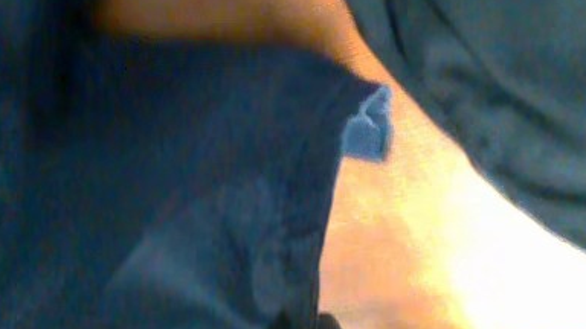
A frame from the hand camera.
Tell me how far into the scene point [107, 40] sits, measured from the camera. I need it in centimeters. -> approx. 33.4 cm
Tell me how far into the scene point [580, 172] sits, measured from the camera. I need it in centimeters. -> approx. 25.5 cm
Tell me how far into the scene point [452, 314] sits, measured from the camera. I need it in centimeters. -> approx. 35.0 cm
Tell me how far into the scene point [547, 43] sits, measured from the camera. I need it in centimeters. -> approx. 23.5 cm
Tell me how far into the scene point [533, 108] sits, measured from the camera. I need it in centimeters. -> approx. 24.8 cm
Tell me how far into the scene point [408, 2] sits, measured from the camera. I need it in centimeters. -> approx. 25.7 cm
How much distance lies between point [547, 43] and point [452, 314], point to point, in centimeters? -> approx. 20.2 cm
